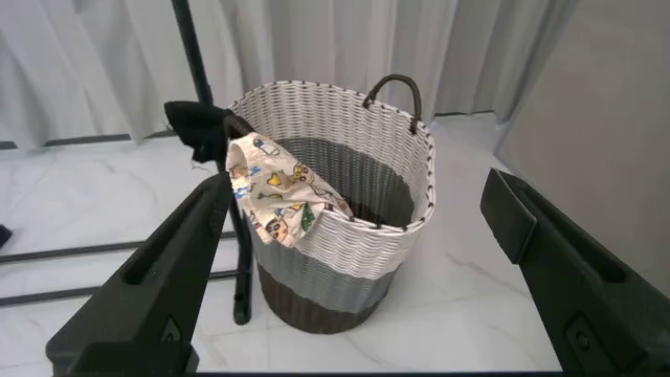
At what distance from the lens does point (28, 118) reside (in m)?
1.25

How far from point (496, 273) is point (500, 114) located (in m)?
0.93

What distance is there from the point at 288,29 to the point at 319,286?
37.62 inches

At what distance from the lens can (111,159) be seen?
1280mm

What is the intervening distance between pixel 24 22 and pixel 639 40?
6.045 feet

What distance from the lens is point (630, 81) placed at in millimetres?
870

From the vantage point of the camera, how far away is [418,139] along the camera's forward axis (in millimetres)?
633

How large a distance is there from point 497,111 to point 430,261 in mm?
975

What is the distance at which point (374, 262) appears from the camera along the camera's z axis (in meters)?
0.51

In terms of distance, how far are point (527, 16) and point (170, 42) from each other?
4.544 ft

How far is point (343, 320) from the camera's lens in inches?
28.22

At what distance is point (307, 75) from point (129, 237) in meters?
0.85

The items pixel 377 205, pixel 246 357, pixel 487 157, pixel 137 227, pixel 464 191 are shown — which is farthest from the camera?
pixel 487 157

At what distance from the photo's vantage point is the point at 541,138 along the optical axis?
1143mm

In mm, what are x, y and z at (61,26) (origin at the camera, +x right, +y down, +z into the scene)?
(-934, -560, 1152)

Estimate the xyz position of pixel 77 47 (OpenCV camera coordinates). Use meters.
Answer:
(-0.914, -0.509, 1.202)

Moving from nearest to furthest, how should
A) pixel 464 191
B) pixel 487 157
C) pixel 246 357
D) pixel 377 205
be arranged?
pixel 246 357, pixel 377 205, pixel 464 191, pixel 487 157

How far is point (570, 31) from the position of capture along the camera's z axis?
1.03m

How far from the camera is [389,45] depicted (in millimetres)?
1305

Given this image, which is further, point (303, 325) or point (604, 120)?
point (604, 120)

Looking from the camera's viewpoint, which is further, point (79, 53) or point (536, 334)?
point (79, 53)

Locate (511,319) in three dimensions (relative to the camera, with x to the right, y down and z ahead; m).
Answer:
(0.438, 0.320, 0.825)

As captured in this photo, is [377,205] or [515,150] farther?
[515,150]
